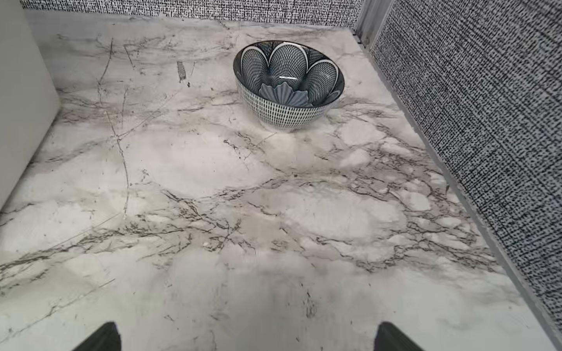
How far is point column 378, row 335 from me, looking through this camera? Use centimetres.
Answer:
9.6 centimetres
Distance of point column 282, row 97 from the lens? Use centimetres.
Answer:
32.1 centimetres
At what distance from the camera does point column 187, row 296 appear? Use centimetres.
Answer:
18.1 centimetres
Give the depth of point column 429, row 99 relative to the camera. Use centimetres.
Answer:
42.8 centimetres
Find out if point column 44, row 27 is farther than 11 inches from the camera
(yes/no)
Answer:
Yes
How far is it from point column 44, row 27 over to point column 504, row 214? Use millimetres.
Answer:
636 millimetres
